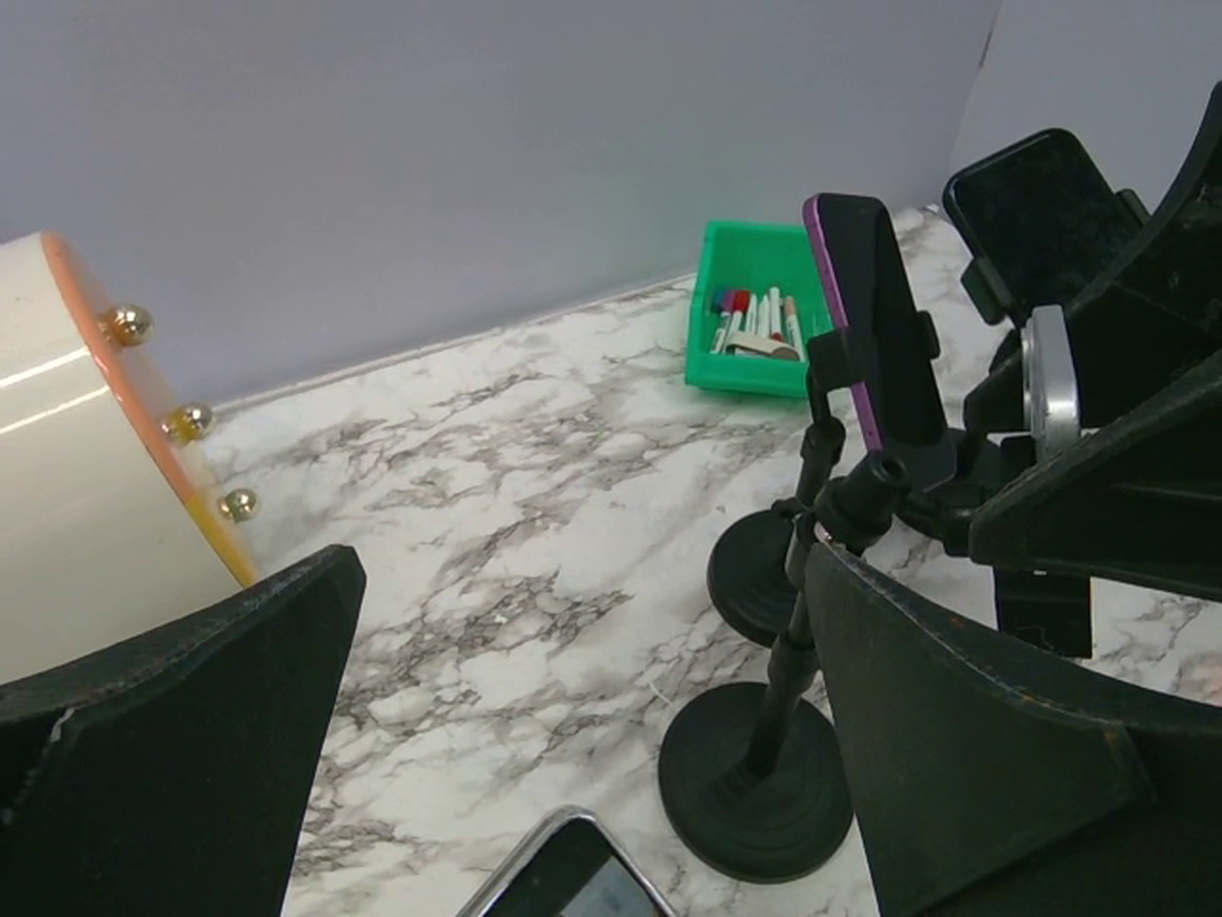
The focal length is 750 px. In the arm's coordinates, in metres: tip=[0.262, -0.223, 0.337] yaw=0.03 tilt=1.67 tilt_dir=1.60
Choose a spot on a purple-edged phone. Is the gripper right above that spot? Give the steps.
Purple-edged phone: at (898, 400)
Where the gripper would land: (602, 850)
Error right in the image ≈ 0.138 m
Error up in the image ≈ 0.180 m
Image right, in the arm's axes = (cos(yaw), sin(yaw)) = (cos(0.03), sin(0.03)) = (1.000, 0.030)
Image up, in the arm's axes = (-sin(yaw), cos(yaw)) = (-0.030, 1.000)
Move = error right * image right + error up * image up = 0.138 * (1.000, 0.030) + 0.180 * (-0.030, 1.000) = (0.133, 0.184) m
Target = tip + move = (0.262, -0.223) + (0.133, 0.184) = (0.395, -0.039) m
Length of the move = sqrt(0.133^2 + 0.184^2) = 0.227 m
Lined up (within 0.02 m)? 0.227 >= 0.02, so no
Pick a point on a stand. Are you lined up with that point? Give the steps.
Stand: at (753, 788)
Where the gripper would land: (602, 850)
Error right in the image ≈ 0.079 m
Error up in the image ≈ 0.077 m
Image right, in the arm's axes = (cos(yaw), sin(yaw)) = (cos(0.03), sin(0.03)) = (1.000, 0.030)
Image up, in the arm's axes = (-sin(yaw), cos(yaw)) = (-0.030, 1.000)
Move = error right * image right + error up * image up = 0.079 * (1.000, 0.030) + 0.077 * (-0.030, 1.000) = (0.077, 0.079) m
Target = tip + move = (0.262, -0.223) + (0.077, 0.079) = (0.339, -0.144) m
Length of the move = sqrt(0.077^2 + 0.079^2) = 0.110 m
Lined up (within 0.02 m)? 0.110 >= 0.02, so no
